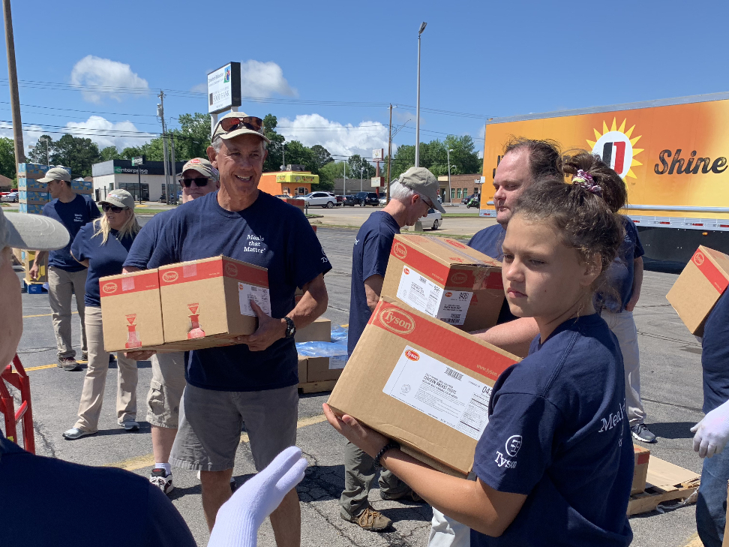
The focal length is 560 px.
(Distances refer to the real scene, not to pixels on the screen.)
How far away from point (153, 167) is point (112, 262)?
2975 inches

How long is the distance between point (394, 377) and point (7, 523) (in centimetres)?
112

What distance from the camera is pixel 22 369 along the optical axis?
2.39 m

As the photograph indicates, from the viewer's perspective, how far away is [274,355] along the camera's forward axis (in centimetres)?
273

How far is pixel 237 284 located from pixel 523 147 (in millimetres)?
1463

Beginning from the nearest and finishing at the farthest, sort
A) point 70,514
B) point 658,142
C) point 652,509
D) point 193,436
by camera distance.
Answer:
point 70,514 → point 193,436 → point 652,509 → point 658,142

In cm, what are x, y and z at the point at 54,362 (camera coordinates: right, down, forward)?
(-356, 102, 636)

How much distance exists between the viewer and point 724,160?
1188cm

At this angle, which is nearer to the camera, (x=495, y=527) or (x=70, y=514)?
(x=70, y=514)

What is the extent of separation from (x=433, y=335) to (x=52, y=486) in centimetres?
116

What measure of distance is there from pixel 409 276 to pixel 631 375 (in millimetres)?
3019

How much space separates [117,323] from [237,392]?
0.66 m

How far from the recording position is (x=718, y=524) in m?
2.31

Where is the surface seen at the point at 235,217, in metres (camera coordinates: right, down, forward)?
(-0.65, -0.28, 2.80)

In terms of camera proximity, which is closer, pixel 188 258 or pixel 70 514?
pixel 70 514

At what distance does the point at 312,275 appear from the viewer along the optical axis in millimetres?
2862

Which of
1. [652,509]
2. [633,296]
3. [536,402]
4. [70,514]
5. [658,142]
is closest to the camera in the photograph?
[70,514]

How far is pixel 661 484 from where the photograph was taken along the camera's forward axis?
11.8ft

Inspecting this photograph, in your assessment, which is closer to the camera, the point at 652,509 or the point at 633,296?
the point at 652,509

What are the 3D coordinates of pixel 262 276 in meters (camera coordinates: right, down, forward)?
(-0.49, 0.01, 2.67)

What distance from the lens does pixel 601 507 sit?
4.63 feet

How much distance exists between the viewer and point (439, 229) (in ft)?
94.5

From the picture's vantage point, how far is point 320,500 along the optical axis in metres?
3.58
